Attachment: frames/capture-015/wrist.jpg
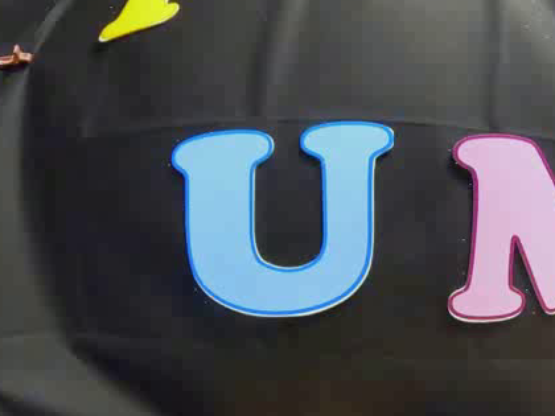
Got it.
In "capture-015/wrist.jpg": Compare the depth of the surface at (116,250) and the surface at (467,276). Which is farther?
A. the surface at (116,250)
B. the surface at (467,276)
A

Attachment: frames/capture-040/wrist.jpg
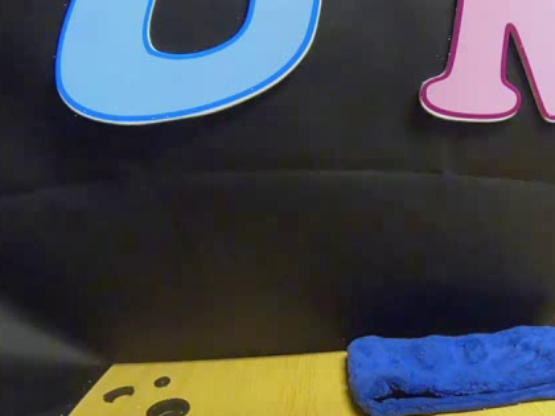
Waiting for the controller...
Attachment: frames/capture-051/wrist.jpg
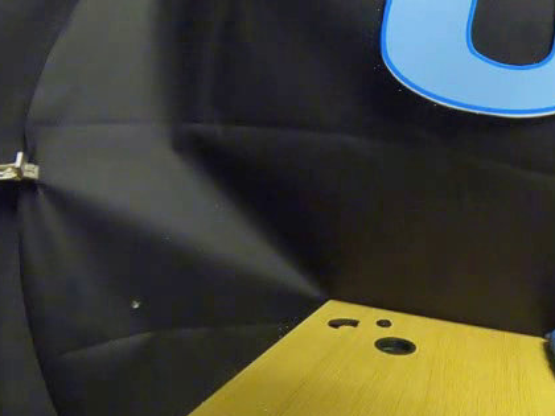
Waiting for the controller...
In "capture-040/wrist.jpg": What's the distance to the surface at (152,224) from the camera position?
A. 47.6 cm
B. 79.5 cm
A

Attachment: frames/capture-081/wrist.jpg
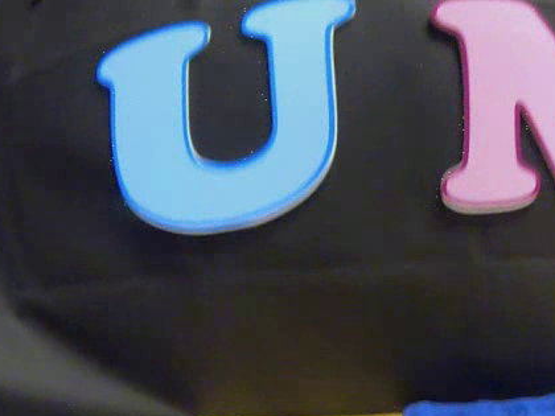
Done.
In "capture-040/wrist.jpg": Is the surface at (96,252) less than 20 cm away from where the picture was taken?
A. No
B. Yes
A

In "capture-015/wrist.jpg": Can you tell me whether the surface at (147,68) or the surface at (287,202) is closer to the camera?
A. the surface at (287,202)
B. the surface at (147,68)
A

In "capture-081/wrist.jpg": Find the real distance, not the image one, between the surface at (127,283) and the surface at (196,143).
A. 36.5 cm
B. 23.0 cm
B

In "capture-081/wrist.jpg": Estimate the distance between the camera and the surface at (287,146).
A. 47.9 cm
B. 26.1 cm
A

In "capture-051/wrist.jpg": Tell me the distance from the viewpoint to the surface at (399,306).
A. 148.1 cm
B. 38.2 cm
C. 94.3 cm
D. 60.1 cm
D

